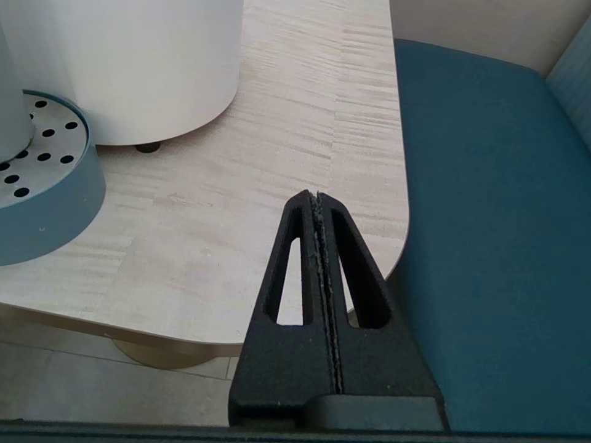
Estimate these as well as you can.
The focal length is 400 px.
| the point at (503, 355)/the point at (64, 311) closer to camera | the point at (64, 311) |
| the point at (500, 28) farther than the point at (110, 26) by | 84.4 cm |
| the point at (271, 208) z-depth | 29.1 cm |
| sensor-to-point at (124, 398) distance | 84.7 cm |
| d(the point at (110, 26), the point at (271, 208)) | 15.4 cm |
